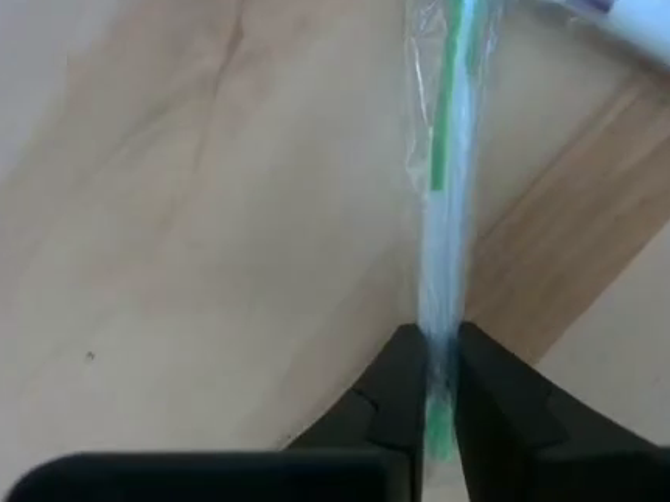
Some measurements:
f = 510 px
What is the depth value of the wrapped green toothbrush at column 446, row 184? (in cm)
11.2cm
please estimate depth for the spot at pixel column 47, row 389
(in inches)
5.6in
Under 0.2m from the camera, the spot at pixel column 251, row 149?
yes
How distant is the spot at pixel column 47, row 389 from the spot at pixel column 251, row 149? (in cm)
8.4cm
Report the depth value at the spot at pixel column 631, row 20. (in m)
0.093m
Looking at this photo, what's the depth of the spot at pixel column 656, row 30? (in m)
0.092m
